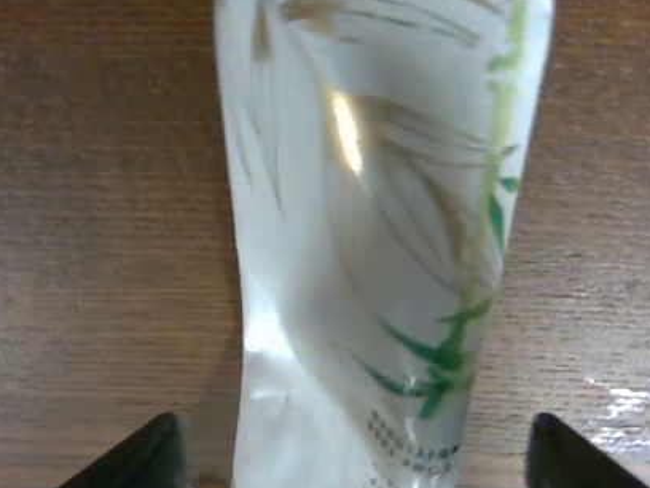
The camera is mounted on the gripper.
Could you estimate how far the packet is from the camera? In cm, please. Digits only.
9.6
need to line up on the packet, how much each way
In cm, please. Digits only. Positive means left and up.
-0.6, 6.3
